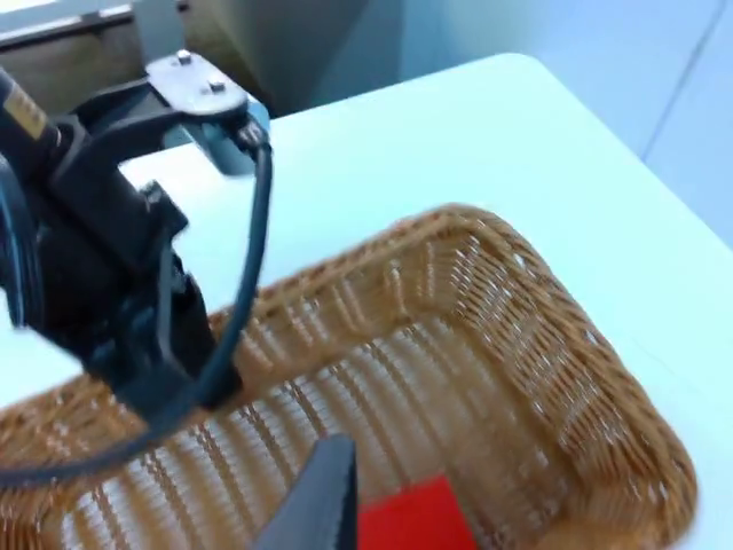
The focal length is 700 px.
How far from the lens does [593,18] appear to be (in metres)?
0.734

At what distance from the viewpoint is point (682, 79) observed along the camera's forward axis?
2.179 ft

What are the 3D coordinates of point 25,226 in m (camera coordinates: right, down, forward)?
(-0.114, -0.023, 0.236)

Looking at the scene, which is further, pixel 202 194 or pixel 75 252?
pixel 202 194

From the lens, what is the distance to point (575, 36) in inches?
30.15

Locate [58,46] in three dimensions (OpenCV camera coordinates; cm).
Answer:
(-78.1, -63.5, 179.8)

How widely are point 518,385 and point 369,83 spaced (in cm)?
88.1

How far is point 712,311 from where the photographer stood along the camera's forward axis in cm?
61.2

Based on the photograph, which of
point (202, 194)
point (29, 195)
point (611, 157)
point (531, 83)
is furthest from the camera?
point (531, 83)

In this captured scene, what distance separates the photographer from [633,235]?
0.656 metres

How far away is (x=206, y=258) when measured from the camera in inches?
23.88

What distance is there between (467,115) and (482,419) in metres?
0.371

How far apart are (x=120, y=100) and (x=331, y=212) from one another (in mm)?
391

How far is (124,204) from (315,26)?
1206mm

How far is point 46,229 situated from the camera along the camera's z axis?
244mm

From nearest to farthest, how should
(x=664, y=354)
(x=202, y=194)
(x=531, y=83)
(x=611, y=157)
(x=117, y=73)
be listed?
(x=664, y=354)
(x=202, y=194)
(x=611, y=157)
(x=531, y=83)
(x=117, y=73)

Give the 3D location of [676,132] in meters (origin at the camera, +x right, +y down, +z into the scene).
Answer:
(0.305, -0.160, 0.691)

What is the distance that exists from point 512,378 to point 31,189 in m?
0.346

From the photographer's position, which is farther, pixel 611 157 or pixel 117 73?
pixel 117 73

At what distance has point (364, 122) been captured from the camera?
72.1 centimetres

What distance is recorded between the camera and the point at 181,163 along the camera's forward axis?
0.669 meters

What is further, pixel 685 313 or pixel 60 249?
pixel 685 313

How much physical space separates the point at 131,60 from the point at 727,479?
1.697 metres
